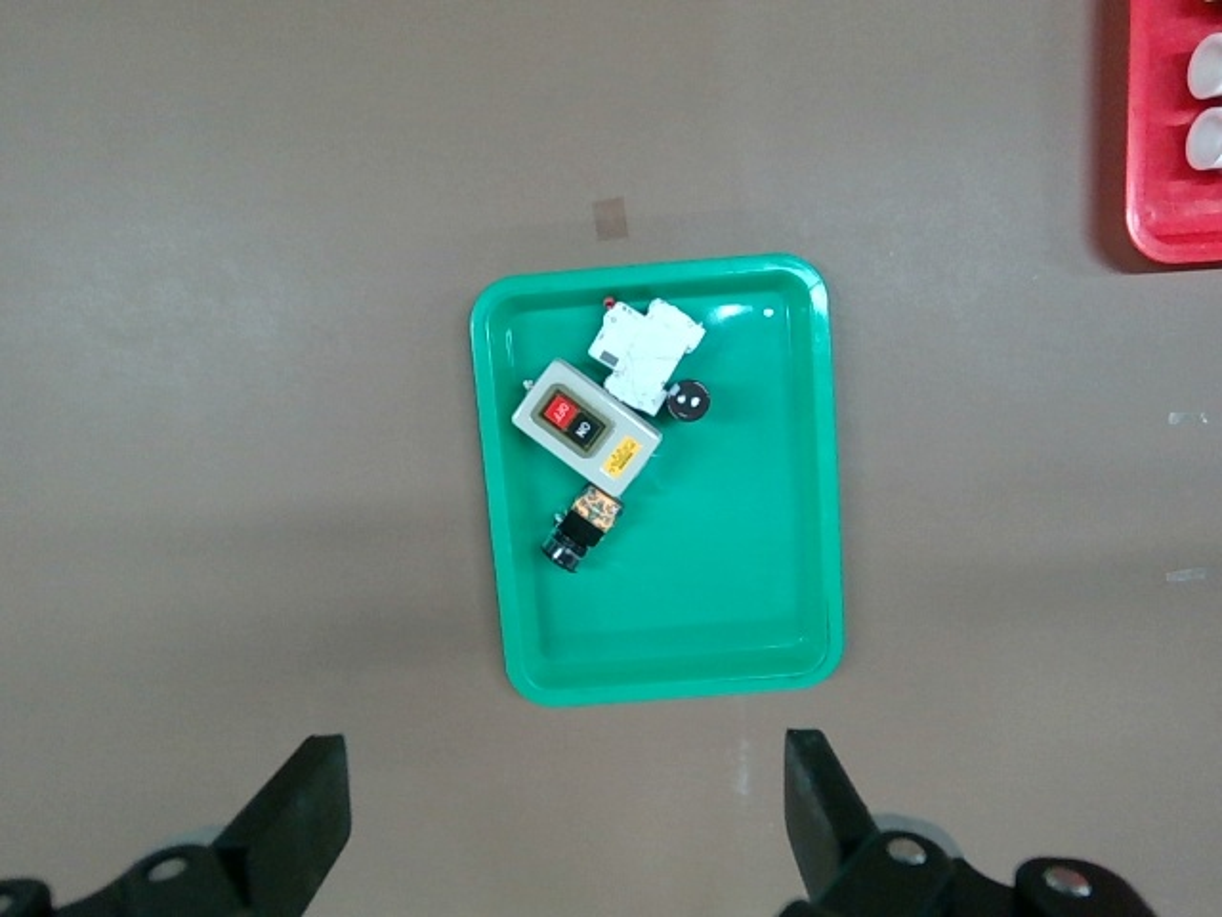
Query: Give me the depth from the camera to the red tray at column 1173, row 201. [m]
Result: 0.551 m
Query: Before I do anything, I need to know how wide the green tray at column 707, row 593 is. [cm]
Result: 26.1 cm
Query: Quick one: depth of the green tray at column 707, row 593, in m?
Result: 0.596 m
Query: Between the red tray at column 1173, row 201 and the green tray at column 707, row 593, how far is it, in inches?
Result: 18.1 in
